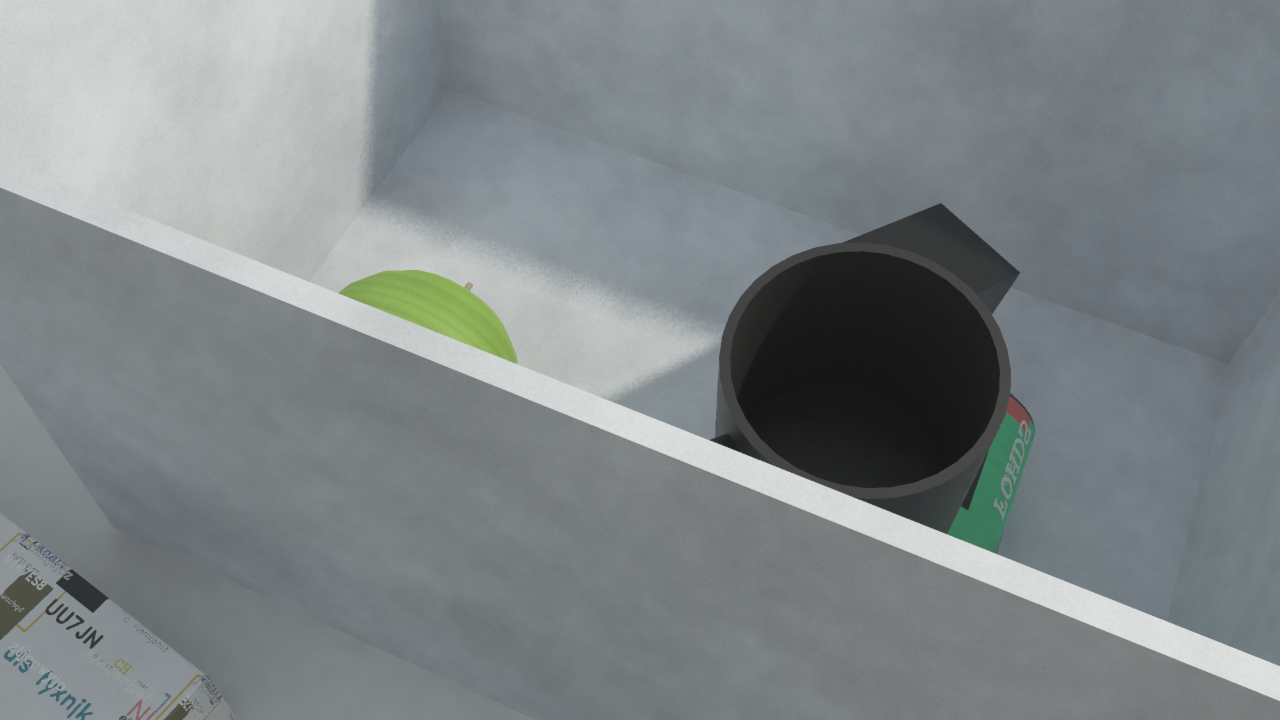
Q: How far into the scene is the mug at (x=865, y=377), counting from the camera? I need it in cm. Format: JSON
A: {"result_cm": 44.3}
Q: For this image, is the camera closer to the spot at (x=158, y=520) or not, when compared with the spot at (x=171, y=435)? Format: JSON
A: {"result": false}
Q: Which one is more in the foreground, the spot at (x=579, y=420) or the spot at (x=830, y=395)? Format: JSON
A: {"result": "spot at (x=579, y=420)"}
